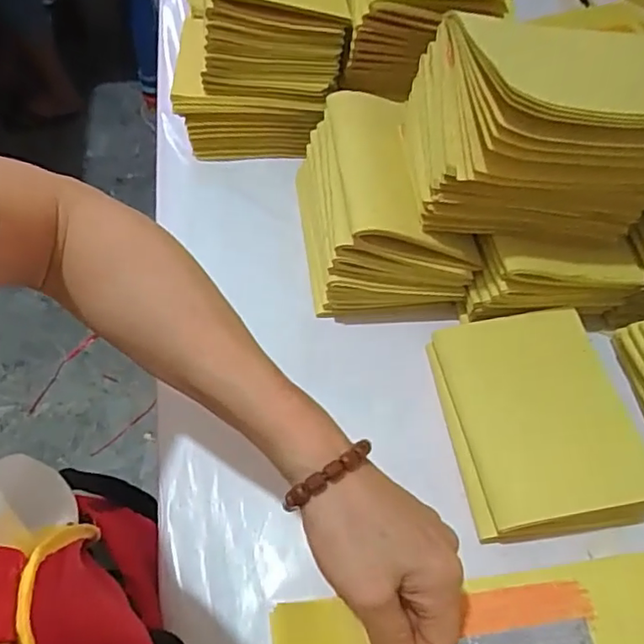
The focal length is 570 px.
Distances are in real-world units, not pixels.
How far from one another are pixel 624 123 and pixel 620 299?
0.177m

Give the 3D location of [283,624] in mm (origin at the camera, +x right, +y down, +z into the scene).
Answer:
(-20, 157, 295)

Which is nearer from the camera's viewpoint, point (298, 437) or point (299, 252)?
point (298, 437)

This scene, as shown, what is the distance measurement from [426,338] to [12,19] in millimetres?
1764

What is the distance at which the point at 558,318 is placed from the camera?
460 mm

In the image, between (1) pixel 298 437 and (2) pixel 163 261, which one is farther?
(2) pixel 163 261

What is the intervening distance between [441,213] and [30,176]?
26.3 centimetres

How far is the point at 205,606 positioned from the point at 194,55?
545 millimetres

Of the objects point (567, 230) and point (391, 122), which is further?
point (391, 122)

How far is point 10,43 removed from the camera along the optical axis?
5.557ft

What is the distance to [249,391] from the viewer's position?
27.2 centimetres

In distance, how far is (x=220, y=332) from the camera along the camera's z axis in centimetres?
28.7

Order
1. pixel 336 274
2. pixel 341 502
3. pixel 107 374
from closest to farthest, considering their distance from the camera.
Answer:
pixel 341 502
pixel 336 274
pixel 107 374

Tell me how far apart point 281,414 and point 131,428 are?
1.202 m

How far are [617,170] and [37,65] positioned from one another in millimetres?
1896

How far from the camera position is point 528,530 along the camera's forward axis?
39.5cm

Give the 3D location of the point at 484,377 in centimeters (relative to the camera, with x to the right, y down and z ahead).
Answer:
(12.9, 4.4, 46.1)

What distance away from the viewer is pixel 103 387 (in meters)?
1.423

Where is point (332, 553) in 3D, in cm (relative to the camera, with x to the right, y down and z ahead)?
(0.4, 10.1, 24.9)

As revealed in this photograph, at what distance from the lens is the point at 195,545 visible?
39.1 cm

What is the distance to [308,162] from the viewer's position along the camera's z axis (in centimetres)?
54.6

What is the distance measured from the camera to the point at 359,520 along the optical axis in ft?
0.814

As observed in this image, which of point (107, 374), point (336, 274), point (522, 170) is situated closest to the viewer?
point (522, 170)
